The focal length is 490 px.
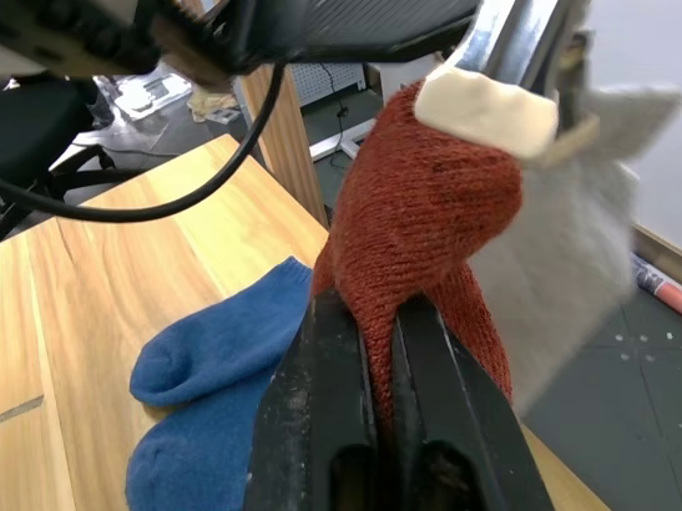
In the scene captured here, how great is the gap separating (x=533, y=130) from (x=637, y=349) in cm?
113.9

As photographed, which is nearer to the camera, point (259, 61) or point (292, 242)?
point (259, 61)

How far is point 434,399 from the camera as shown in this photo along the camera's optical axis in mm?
62

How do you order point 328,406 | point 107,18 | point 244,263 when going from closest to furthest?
point 328,406
point 107,18
point 244,263

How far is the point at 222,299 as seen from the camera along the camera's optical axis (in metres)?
0.37

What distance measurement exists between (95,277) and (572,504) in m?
0.38

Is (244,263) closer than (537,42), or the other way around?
(537,42)

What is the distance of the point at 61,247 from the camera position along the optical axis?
453mm

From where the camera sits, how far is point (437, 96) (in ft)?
0.24

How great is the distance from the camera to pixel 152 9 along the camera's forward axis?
114 mm

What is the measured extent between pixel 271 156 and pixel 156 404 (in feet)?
0.85

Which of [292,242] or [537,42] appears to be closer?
[537,42]

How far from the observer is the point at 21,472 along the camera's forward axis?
29.8 centimetres

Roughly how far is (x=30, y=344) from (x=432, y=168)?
0.40 metres

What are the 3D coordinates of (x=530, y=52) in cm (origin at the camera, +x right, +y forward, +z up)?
(3.0, 7.8, 3.3)

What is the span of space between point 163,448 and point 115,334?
12.2 centimetres

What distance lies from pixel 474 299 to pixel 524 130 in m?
0.03

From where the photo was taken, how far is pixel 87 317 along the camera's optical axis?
381mm

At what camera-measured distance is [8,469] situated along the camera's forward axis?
0.986 ft

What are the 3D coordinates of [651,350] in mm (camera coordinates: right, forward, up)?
(637, 1020, -196)

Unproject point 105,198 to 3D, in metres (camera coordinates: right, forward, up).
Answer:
(-0.249, 0.501, 0.060)

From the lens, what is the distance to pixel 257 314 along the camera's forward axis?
0.34 metres

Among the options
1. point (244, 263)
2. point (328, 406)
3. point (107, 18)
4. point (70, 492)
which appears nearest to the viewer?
point (328, 406)
